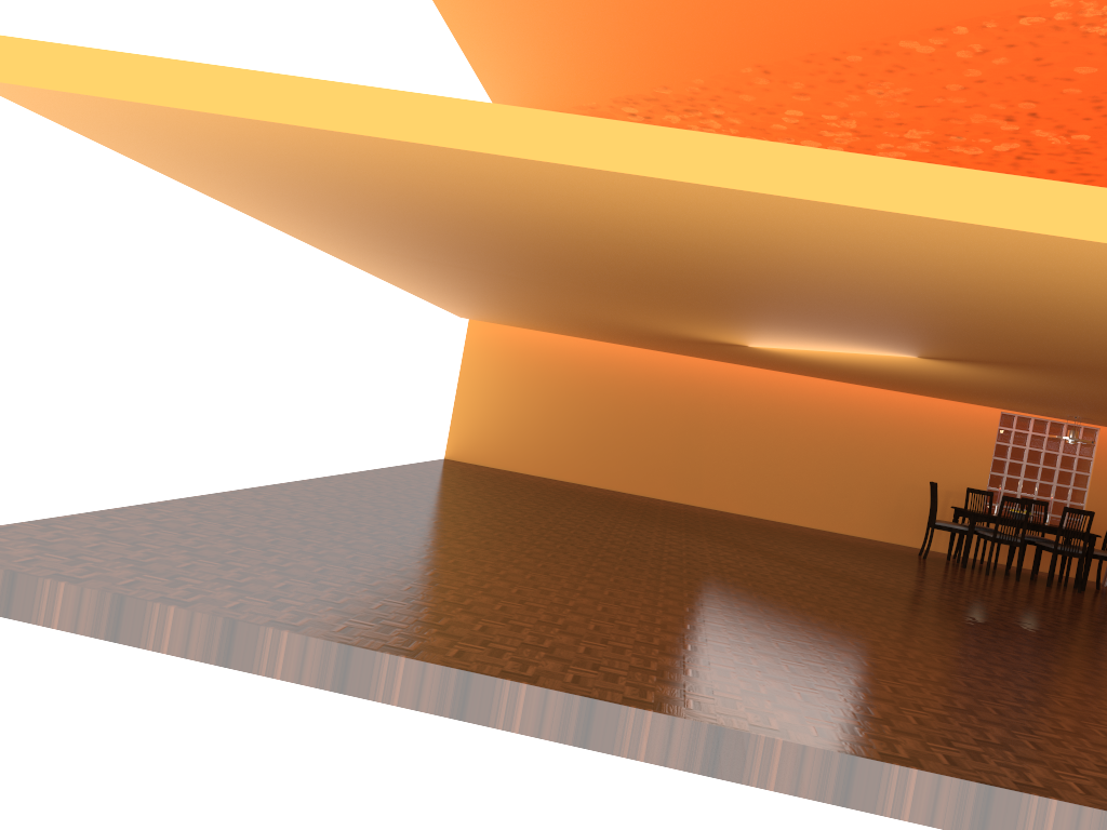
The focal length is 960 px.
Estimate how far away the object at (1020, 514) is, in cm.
990.5
